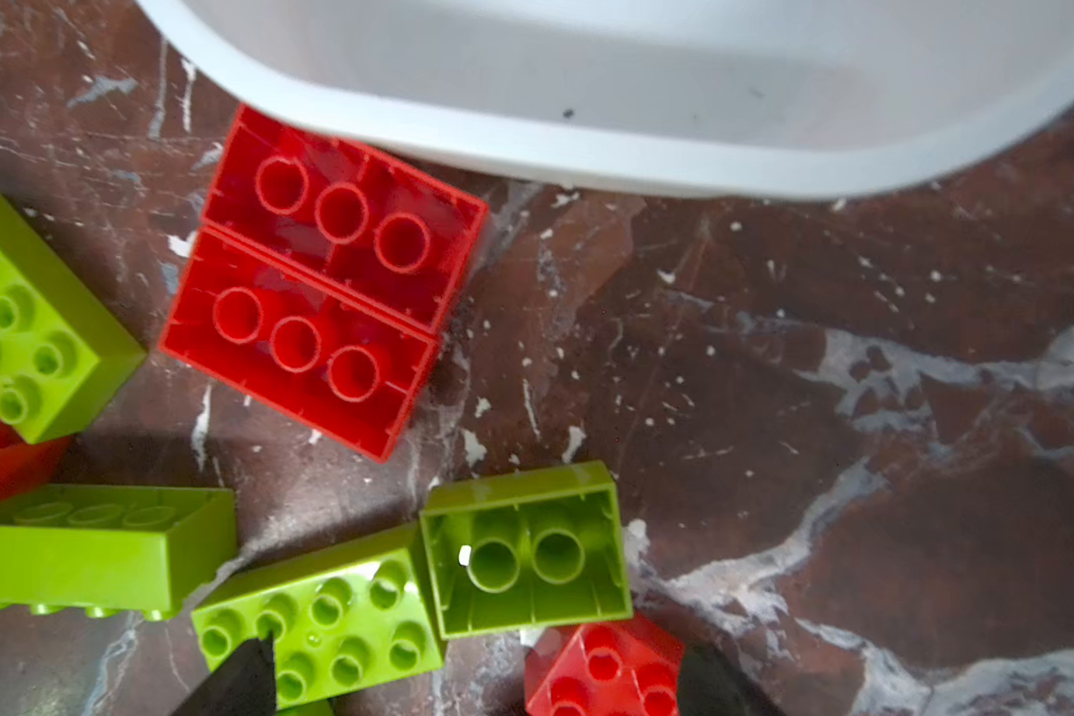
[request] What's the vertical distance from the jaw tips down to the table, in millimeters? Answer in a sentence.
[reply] The drop is 59 mm.
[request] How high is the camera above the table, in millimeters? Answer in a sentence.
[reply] It's 147 mm up.
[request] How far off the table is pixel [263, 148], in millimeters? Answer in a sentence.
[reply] It's 18 mm up.
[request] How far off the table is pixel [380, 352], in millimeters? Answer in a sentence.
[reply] Its height is 21 mm.
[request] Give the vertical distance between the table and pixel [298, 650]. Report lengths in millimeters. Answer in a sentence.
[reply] Its height is 19 mm.
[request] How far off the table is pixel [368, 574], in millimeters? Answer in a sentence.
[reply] It's 20 mm up.
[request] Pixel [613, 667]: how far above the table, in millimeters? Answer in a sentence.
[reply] It's 19 mm up.
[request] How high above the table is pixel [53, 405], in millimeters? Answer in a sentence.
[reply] Its height is 19 mm.
